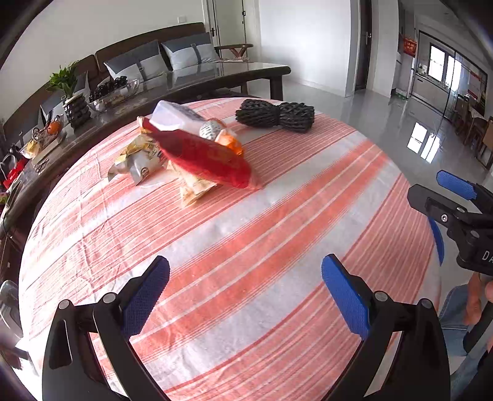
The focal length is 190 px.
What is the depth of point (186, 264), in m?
0.15
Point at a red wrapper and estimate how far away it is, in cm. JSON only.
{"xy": [209, 160], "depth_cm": 14.0}
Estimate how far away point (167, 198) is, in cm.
20.1
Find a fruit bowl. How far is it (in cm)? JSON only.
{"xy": [119, 95], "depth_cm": 48.6}
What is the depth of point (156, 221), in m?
0.18
